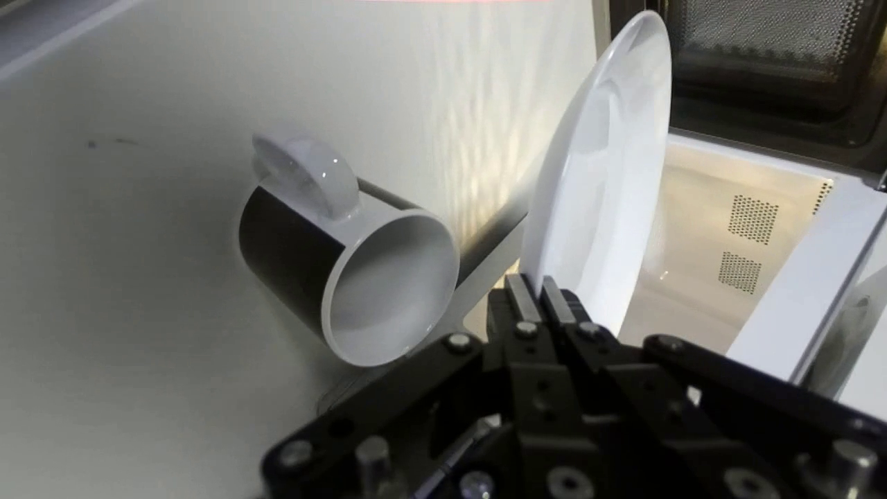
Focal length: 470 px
**Question:** I'm curious how wide the dark cylindrical mug @ (386, 241) is. [cm] No need to be exact.
**Answer:** around 7 cm

**Question:** the depth at the dark cylindrical mug @ (386, 241)? [cm] No need to be exact.
**Answer:** around 27 cm

